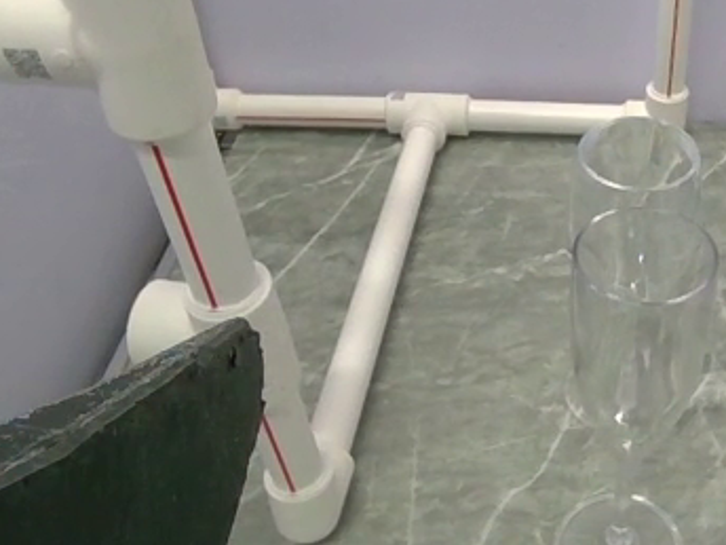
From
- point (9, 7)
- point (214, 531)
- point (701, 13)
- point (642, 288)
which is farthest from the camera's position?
point (701, 13)

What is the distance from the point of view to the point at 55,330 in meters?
0.604

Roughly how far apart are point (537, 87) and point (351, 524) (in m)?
0.398

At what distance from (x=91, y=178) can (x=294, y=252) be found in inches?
5.42

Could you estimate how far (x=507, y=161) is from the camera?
71.4 cm

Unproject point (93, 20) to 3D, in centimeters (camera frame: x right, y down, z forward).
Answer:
(-7.3, -7.1, 27.3)

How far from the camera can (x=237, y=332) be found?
0.481 feet

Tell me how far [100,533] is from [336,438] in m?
0.410

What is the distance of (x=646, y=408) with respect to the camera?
13.65 inches

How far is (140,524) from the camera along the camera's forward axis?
0.379 ft

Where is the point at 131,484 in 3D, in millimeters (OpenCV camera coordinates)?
(-25, 24, 113)

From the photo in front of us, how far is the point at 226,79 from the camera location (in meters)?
0.794

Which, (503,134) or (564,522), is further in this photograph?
(503,134)

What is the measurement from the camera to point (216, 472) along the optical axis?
0.137 m

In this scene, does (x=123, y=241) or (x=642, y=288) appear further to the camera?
(x=123, y=241)

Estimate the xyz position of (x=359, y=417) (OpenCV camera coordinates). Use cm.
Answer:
(0.1, 8.2, 53.5)

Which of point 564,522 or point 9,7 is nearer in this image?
point 9,7

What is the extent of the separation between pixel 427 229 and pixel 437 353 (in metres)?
0.120

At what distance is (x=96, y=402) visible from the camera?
4.49 inches

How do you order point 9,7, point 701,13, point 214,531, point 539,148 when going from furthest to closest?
1. point 539,148
2. point 701,13
3. point 9,7
4. point 214,531

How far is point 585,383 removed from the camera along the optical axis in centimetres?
35.3

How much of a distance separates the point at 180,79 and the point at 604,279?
16.3 centimetres

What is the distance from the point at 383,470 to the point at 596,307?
0.238 meters
